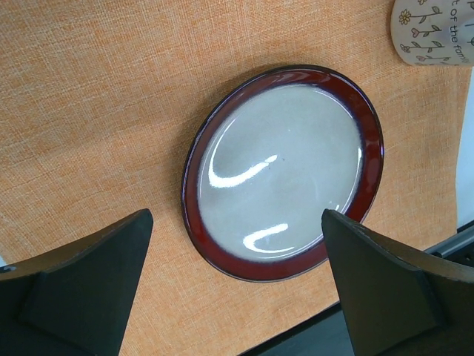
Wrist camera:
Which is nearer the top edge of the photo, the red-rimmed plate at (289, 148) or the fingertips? the red-rimmed plate at (289, 148)
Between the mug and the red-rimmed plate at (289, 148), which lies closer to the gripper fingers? the red-rimmed plate
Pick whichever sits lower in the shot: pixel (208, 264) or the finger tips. pixel (208, 264)
